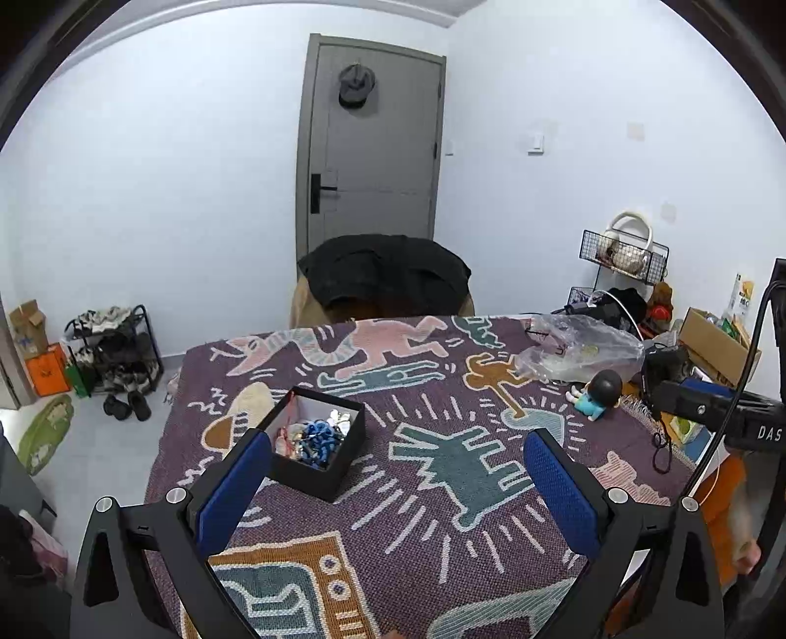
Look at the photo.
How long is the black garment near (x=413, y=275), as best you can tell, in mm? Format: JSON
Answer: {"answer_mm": 477}
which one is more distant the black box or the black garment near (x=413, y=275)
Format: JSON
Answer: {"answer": "black garment"}
